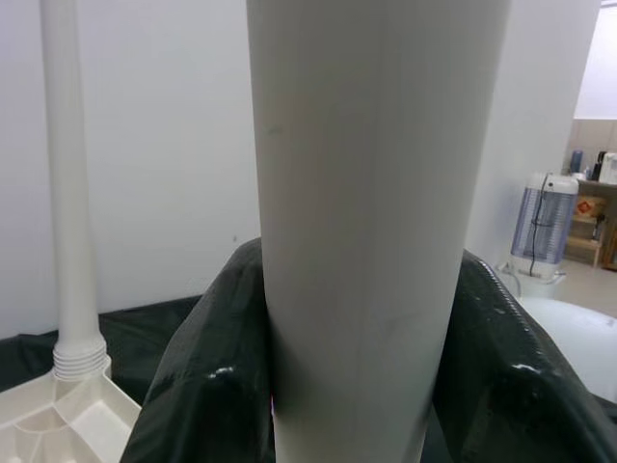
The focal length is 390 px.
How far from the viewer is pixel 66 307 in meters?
0.37

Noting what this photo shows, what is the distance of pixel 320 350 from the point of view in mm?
62

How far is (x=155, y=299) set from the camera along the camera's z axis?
0.57 metres

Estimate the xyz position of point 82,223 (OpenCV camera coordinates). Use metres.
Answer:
(-0.220, -0.006, 0.374)

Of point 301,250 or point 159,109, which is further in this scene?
point 159,109

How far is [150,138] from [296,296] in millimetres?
529

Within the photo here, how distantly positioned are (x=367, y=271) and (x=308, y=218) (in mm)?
11

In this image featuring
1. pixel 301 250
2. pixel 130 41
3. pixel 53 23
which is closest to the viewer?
pixel 301 250

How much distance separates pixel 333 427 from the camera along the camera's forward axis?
6.8 cm

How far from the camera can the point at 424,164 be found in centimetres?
5.3

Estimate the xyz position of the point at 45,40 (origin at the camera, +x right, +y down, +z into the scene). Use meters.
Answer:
(-0.228, -0.161, 0.335)

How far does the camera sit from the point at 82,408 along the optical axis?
0.38 meters

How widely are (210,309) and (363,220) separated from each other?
0.091 feet

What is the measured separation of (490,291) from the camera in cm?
6.5

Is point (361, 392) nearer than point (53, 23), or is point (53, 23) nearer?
point (361, 392)

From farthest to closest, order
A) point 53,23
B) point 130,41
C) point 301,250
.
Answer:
point 130,41 > point 53,23 > point 301,250

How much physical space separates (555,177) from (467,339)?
122.4 cm

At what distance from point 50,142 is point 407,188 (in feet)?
1.30

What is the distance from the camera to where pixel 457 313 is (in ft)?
0.21

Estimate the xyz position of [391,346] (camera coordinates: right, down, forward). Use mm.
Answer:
(12, 18, 60)

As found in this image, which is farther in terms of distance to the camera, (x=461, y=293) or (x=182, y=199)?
(x=182, y=199)

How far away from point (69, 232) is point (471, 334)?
15.65 inches

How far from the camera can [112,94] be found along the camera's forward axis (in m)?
0.48
